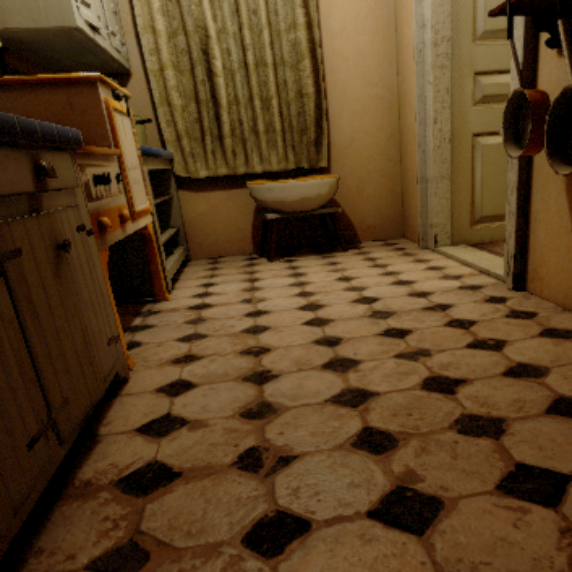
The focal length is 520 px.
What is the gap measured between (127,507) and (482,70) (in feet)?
11.3

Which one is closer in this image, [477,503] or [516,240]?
[477,503]

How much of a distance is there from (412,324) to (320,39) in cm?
289

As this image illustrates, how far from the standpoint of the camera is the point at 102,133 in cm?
242

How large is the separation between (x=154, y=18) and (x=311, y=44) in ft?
3.54

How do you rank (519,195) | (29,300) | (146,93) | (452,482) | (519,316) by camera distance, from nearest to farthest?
(452,482) → (29,300) → (519,316) → (519,195) → (146,93)

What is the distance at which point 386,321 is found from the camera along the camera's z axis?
7.33 ft

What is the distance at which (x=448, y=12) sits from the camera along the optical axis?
3.47 metres

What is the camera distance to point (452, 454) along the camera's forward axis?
3.75 ft

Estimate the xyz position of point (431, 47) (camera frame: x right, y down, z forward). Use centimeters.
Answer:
(96, -148, 351)

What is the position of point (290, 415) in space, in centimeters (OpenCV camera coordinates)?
(2, 38, 146)

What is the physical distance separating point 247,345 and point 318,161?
2.54m

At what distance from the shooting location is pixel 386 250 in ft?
13.2

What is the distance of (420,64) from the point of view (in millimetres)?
3662

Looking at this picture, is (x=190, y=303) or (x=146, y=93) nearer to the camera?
(x=190, y=303)

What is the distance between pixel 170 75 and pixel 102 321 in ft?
9.51

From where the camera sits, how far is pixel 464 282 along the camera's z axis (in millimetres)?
2765

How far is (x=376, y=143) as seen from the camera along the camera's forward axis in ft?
14.5

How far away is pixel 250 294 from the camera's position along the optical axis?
3041mm

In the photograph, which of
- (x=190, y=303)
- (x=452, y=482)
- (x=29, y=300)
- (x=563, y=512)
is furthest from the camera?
(x=190, y=303)

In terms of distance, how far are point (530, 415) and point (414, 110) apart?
3177 mm

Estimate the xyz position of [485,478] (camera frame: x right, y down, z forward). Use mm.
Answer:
(434, 419, 1031)

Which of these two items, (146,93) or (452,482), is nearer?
(452,482)
